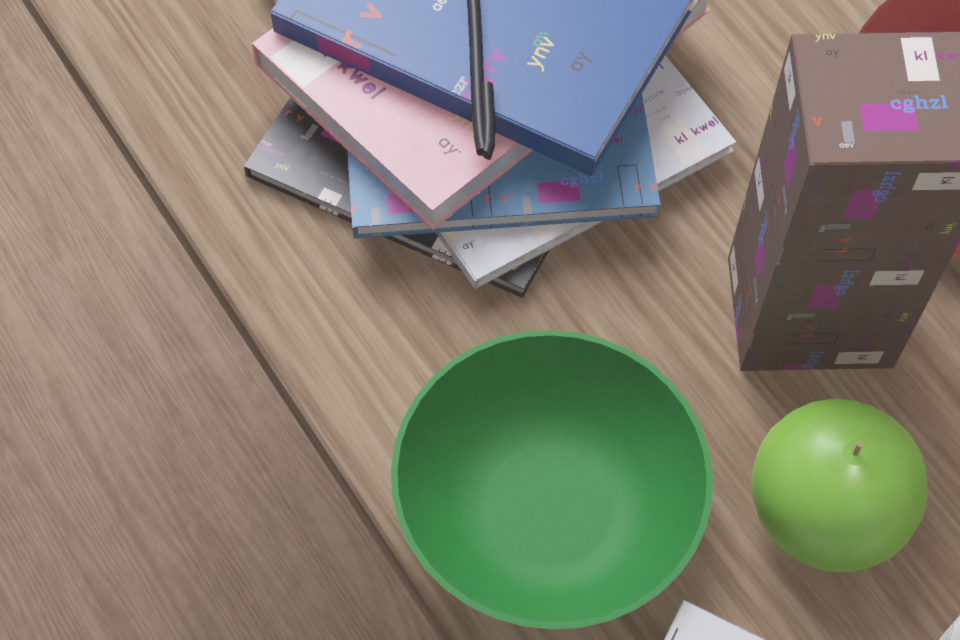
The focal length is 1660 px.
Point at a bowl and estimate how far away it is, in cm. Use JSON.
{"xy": [552, 479], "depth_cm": 79.2}
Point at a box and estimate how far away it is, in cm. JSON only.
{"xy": [849, 202], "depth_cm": 68.6}
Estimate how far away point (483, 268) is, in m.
0.828
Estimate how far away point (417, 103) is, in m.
0.837
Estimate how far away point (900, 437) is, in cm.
73.7
